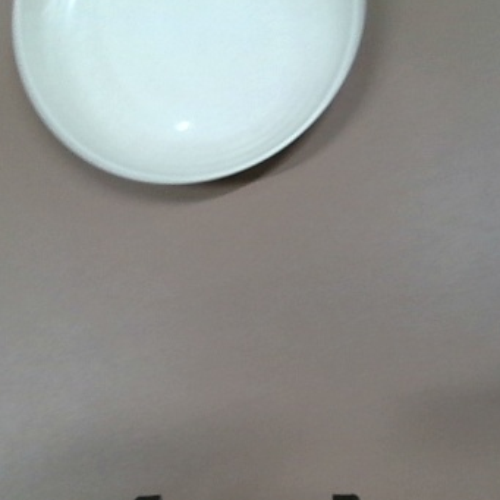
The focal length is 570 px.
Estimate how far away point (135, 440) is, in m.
0.339
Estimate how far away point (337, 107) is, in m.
0.333
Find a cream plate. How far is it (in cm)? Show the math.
Location: (192, 60)
Edge pixels: (18, 71), (348, 71)
Apparent span = 348 - 18 = 330 px
Actual span ≈ 18.8 cm
Distance from the camera = focal length * actual span / apparent span = 570 * 18.8 / 330 = 32.5 cm
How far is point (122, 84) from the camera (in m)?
0.340
